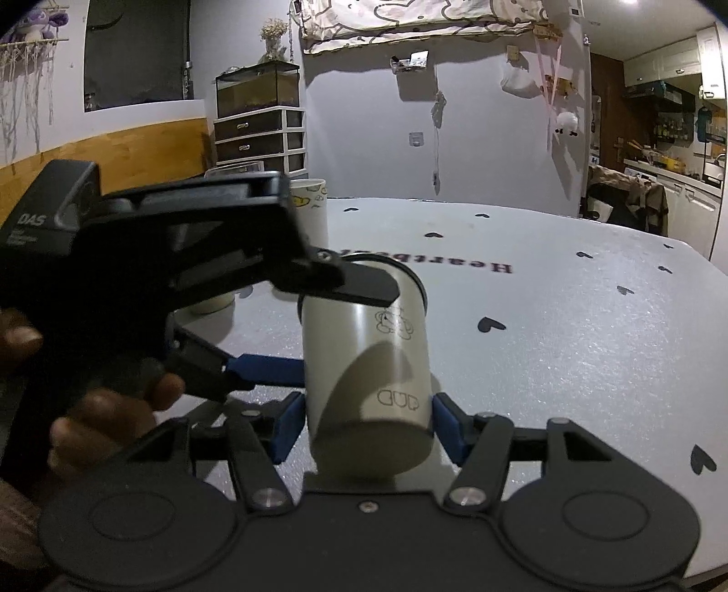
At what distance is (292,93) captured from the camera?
1142 millimetres

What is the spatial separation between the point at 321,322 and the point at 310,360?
1.6cm

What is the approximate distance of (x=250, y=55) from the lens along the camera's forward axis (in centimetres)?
112.9

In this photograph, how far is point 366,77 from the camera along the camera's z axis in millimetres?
1098

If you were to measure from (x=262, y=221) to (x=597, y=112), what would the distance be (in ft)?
12.207

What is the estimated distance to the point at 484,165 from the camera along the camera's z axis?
3.812 ft

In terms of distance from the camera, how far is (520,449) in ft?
0.278

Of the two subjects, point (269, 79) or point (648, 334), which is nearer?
point (648, 334)

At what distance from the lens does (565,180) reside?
1.078 m

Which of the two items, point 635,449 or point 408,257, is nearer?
point 635,449

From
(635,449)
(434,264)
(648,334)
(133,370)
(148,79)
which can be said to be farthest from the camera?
(148,79)

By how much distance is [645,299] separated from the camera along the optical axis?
12.20 inches

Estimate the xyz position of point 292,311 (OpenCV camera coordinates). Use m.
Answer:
(-0.075, -0.005, 0.313)

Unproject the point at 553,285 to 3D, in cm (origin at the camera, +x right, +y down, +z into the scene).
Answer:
(20.7, -3.6, 34.6)

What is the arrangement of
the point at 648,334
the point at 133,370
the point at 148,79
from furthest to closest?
the point at 148,79 > the point at 648,334 > the point at 133,370

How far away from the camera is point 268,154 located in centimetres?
115.9

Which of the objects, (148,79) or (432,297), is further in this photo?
(148,79)

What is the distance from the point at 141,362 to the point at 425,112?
132.4 cm

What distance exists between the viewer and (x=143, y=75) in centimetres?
96.8

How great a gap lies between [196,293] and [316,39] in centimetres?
143.6

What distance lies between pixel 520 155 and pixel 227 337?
4.077 ft

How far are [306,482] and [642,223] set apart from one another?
5.193 feet

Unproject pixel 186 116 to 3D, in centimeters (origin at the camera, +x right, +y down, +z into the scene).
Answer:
(-88.5, -95.3, 122.7)
